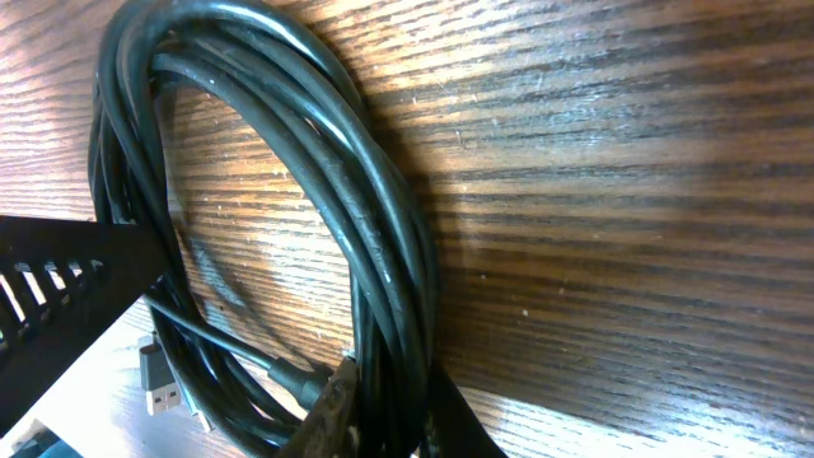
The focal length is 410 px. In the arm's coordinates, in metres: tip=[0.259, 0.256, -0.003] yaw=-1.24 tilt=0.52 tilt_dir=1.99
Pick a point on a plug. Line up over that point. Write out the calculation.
Plug: pixel (159, 386)
Going straight down, the gripper lands at: (418, 358)
Error right in the image ≈ -0.117 m
Error up in the image ≈ -0.066 m
Image right, in the arm's axes = (cos(yaw), sin(yaw)) = (cos(-1.24), sin(-1.24)) = (0.325, -0.946)
Image up, in the arm's axes = (-sin(yaw), cos(yaw)) = (0.946, 0.325)
Move = error right * image right + error up * image up = -0.117 * (0.325, -0.946) + (-0.066) * (0.946, 0.325) = (-0.100, 0.089) m
Goal = tip + move = (0.259, 0.256) + (-0.100, 0.089) = (0.159, 0.345) m
Length of the move = sqrt((-0.100)^2 + 0.089^2) = 0.134 m
Lined up already (within 0.02 m)? 0.134 >= 0.02, so no
